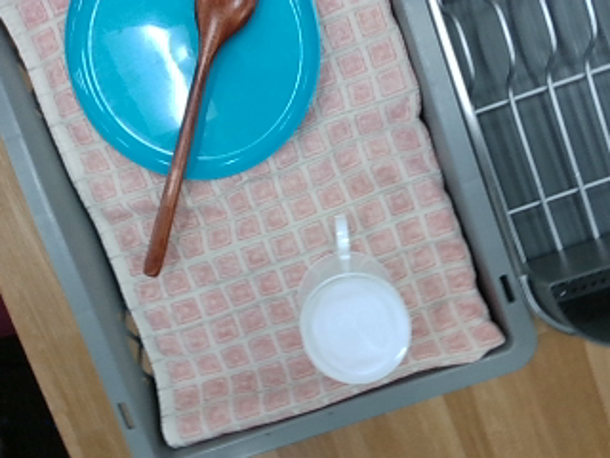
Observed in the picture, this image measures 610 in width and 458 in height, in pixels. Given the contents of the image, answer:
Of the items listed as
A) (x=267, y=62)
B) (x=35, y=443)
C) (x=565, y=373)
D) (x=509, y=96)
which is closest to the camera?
(x=267, y=62)

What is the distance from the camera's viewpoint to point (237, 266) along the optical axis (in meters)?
0.42

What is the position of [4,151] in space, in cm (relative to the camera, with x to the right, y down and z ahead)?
(-26.7, -6.6, 50.6)

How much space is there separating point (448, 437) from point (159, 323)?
0.29 meters

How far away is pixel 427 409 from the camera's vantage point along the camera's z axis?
53.3cm

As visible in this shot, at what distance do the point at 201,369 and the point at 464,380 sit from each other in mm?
191

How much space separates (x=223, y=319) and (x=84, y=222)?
126mm

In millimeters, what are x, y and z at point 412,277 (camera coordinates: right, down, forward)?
(71, 36, 422)

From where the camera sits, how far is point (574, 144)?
0.47 m

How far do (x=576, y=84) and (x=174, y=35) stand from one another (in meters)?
0.31

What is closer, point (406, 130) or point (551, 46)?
point (406, 130)

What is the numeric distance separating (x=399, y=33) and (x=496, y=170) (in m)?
0.15

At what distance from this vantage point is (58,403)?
1.783 ft

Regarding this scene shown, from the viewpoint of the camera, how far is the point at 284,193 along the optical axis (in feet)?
1.37

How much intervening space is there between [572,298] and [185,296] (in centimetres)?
30.0

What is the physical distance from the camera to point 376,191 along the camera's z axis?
418 mm

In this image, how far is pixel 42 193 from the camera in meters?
0.40

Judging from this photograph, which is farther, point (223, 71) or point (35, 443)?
point (35, 443)

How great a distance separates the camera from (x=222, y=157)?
1.358 ft

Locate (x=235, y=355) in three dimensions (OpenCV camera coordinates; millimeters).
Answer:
(-59, 95, 434)

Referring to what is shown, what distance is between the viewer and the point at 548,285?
36.4cm

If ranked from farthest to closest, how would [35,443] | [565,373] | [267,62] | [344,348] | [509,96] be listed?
[35,443]
[565,373]
[509,96]
[267,62]
[344,348]

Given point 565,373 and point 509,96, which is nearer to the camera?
point 509,96
